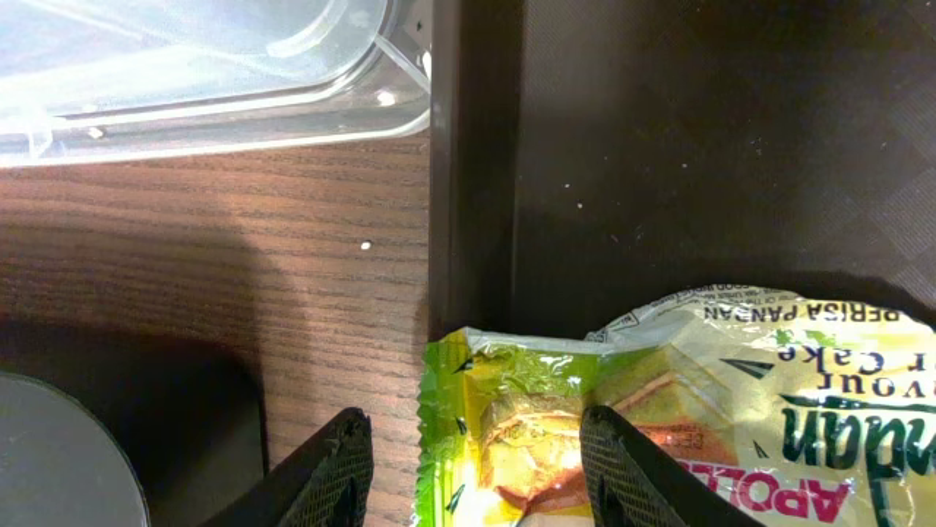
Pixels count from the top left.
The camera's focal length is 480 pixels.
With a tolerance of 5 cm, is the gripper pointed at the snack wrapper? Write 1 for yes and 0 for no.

0

